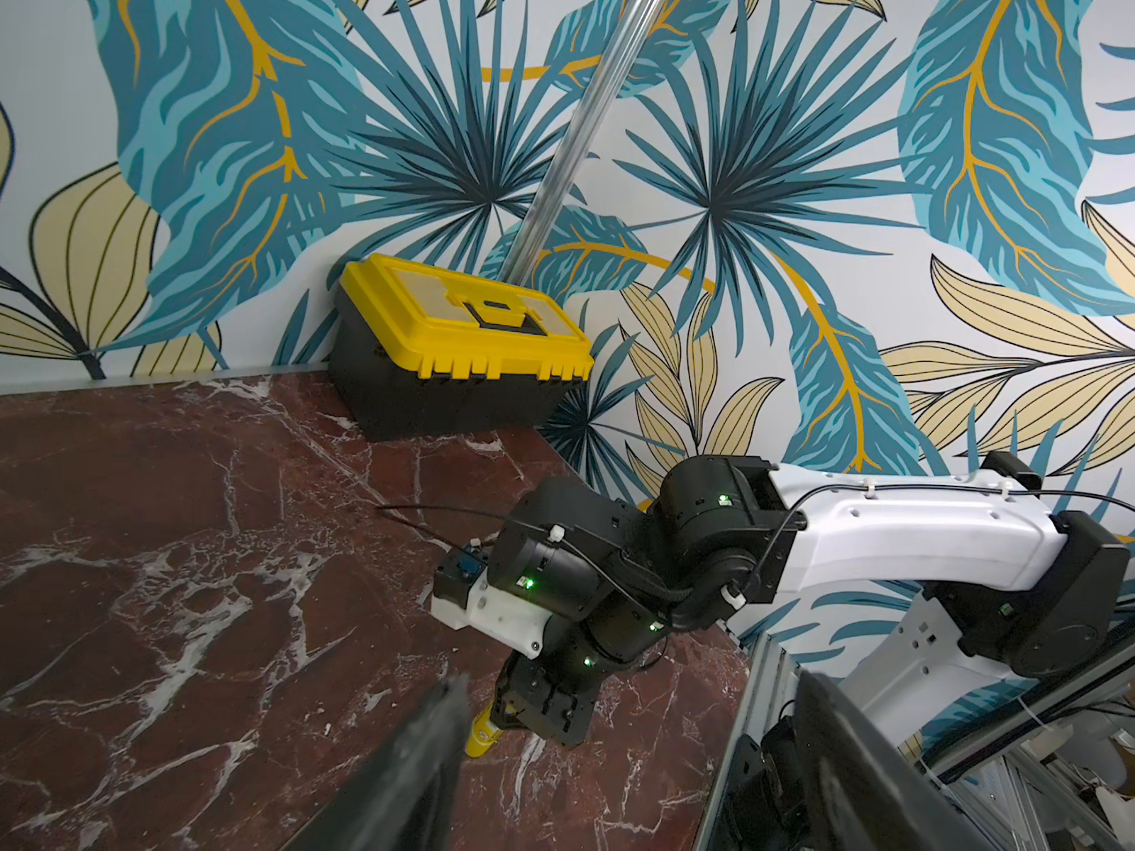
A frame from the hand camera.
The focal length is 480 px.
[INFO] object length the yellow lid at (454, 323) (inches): 14.0
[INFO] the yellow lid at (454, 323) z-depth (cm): 59.4
